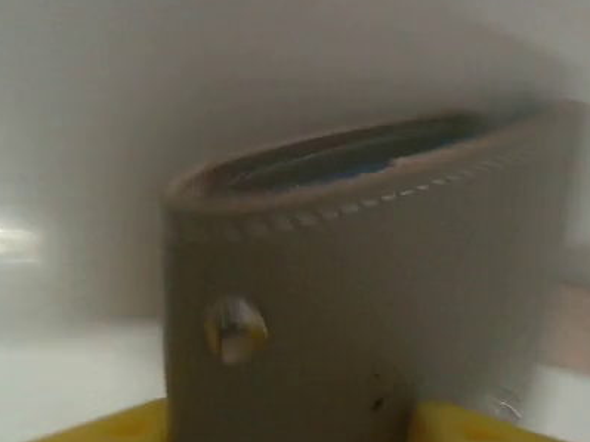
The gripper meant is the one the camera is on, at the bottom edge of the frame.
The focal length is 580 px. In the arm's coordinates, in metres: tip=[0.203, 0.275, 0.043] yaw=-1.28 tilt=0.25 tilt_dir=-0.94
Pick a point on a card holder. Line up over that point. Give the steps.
Card holder: at (358, 294)
Going straight down, the gripper lands at: (304, 428)
Gap right in the picture ≈ 0.006 m
Gap up in the picture ≈ 0.025 m
Picture right, in the arm's axes = (cos(yaw), sin(yaw)) = (cos(-1.28), sin(-1.28)) = (0.287, -0.958)
Picture up, in the arm's axes = (-sin(yaw), cos(yaw)) = (0.958, 0.287)
Move = gap right × picture right + gap up × picture up = 0.006 × (0.287, -0.958) + 0.025 × (0.958, 0.287) = (0.026, 0.001) m
New position = tip + move = (0.203, 0.275) + (0.026, 0.001) = (0.229, 0.276) m
Distance to move = √(0.026² + 0.001²) = 0.026 m
Lined up already (within 0.02 m)? 0.026 ≥ 0.02, so no
